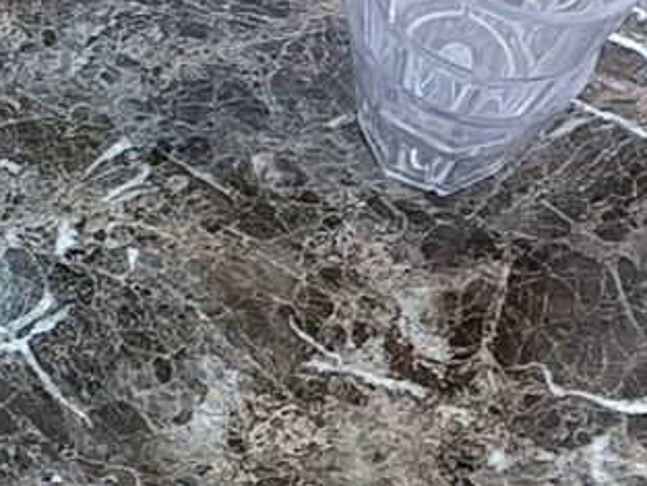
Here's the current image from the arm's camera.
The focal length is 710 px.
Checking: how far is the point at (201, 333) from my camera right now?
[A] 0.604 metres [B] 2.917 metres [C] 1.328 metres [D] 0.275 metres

[D]

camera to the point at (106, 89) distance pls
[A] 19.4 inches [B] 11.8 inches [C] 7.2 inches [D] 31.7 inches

[B]

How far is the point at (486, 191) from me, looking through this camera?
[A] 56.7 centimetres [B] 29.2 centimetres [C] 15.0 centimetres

[B]

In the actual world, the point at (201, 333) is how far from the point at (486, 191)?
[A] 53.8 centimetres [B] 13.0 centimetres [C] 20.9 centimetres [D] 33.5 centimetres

[B]

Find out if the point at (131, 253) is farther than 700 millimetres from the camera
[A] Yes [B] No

[B]

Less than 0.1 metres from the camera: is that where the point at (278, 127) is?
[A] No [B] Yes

[A]

